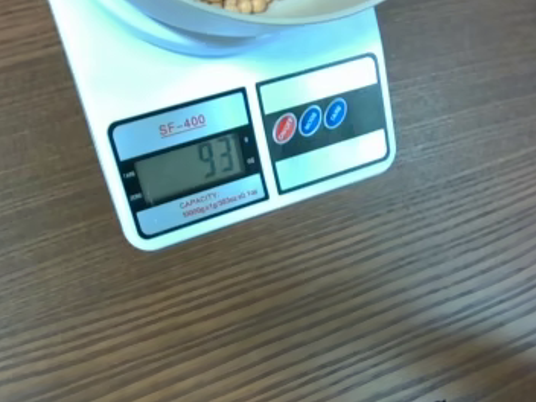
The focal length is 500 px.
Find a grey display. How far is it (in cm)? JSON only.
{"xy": [204, 163], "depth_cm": 23.4}
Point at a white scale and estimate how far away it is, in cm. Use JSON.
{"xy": [239, 133], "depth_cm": 23.6}
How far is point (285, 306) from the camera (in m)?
0.274
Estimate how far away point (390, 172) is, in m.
0.283
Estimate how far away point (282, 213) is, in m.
0.267
